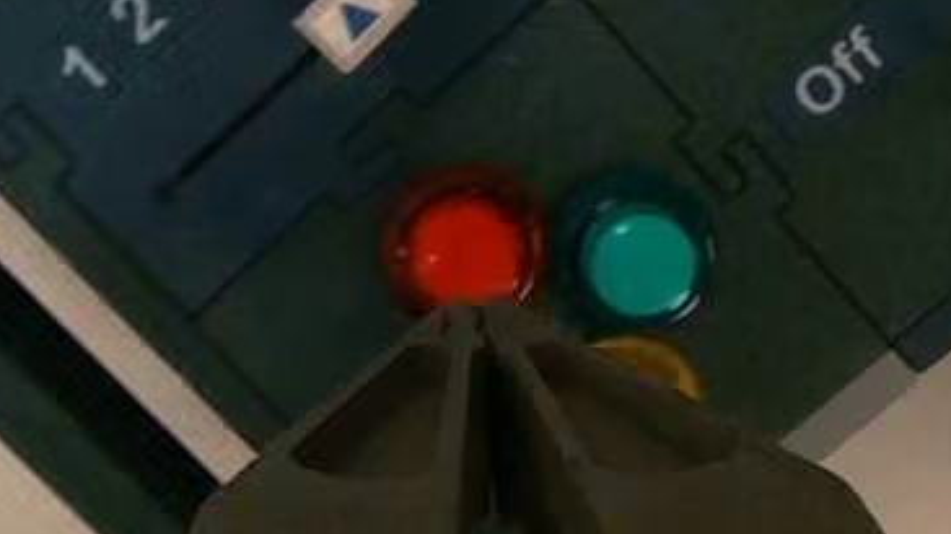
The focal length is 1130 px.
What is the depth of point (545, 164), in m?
0.22
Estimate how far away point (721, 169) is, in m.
0.22
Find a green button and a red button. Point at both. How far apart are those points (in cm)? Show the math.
Green button: pixel (633, 257), depth ≈ 21.1 cm
Red button: pixel (467, 219), depth ≈ 21.1 cm
Difference in the image plane ≈ 3.2 cm
Depth difference = 21.1 - 21.1 = 0.0 cm
Total distance = sqrt(difference in the image plane^2 + depth difference^2) = sqrt(3.2^2 + 0.0^2) = 3.2 cm
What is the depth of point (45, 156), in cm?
21.6
